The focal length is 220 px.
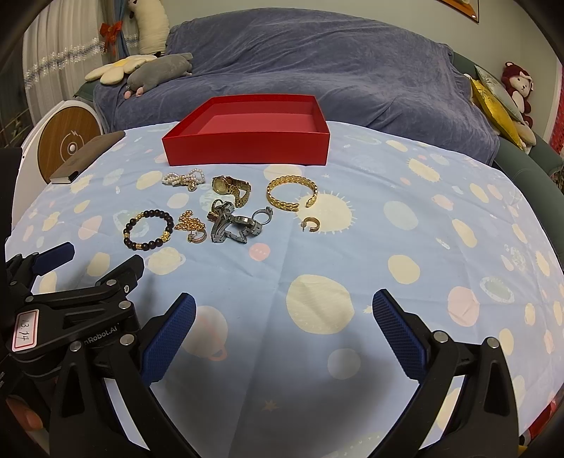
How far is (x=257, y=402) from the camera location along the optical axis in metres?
0.109

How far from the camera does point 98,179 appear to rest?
29.1 centimetres

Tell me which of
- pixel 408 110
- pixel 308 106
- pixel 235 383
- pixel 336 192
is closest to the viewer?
pixel 235 383

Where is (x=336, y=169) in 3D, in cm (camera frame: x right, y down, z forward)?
(7.6, -8.3, 29.0)

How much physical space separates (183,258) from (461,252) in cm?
30.5

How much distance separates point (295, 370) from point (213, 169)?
0.865ft

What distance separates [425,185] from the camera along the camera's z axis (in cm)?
27.9

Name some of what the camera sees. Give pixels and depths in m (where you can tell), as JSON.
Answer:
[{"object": "dark bead bracelet", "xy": [148, 229]}, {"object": "empty red box", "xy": [246, 149], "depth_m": 0.280}, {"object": "small gold earring", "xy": [310, 224], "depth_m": 0.219}, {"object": "silver watch", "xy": [233, 224], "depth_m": 0.218}, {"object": "gold watch", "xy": [231, 187], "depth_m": 0.247}, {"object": "pearl bracelet", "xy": [183, 179]}]

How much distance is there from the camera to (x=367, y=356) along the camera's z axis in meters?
0.130

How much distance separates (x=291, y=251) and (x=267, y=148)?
155 mm

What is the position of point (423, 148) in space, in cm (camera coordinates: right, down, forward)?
(31.0, -17.5, 37.8)

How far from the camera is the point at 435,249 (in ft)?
0.643

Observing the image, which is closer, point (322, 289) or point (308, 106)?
point (322, 289)

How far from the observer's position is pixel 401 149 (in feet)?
1.183

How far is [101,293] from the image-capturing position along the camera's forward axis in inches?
3.33

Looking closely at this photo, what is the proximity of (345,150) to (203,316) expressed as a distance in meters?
0.310

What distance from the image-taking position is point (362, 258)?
0.190 metres

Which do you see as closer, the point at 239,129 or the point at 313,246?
the point at 313,246
